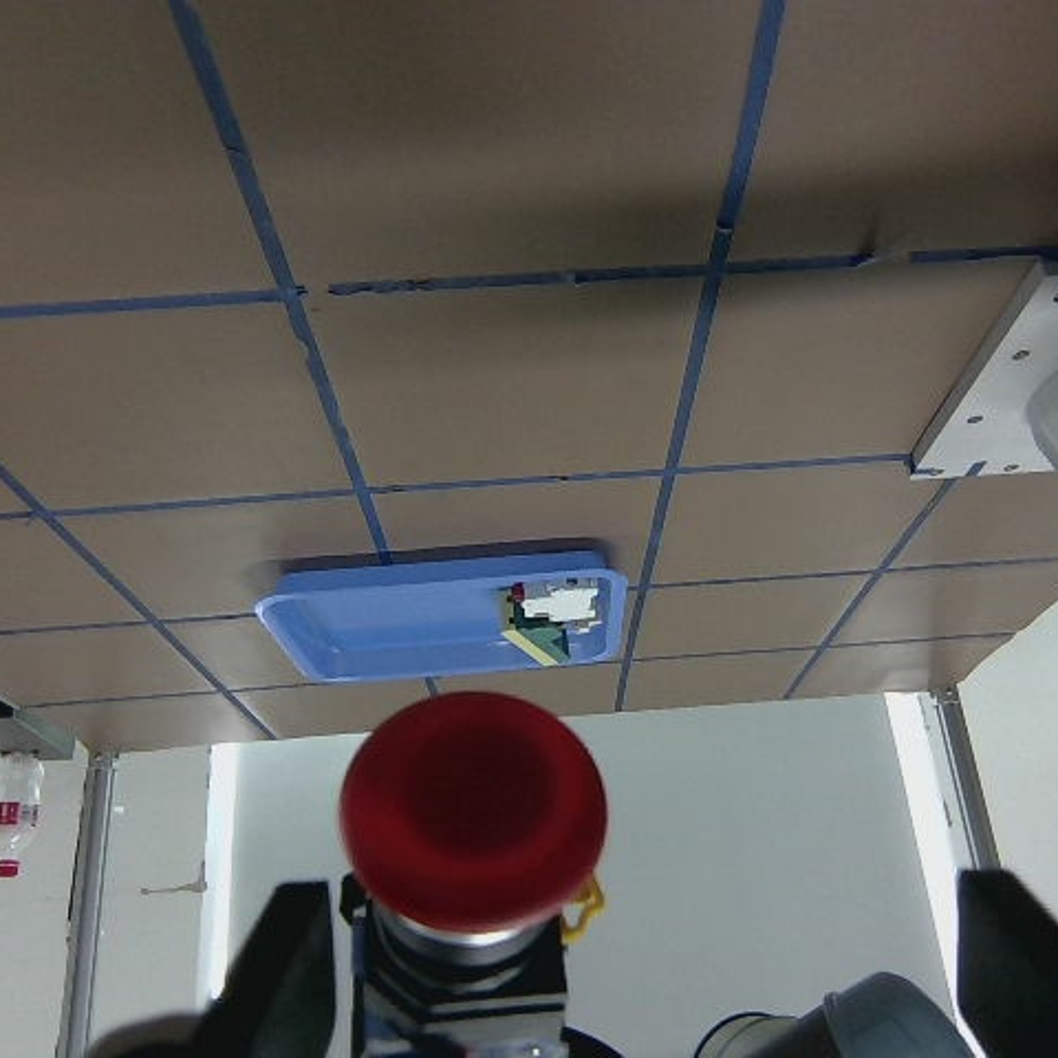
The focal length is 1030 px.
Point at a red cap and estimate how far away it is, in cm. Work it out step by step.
Pixel: (472, 794)
Edge pixels: (340, 812), (605, 812)
Apparent span = 605 − 340 = 265 px
True span ≈ 4.1 cm
Distance = focal length × true span ÷ apparent span = 1030 × 4.1 ÷ 265 = 15.9 cm
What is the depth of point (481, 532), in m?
0.871
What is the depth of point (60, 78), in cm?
42.8
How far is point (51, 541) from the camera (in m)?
0.811
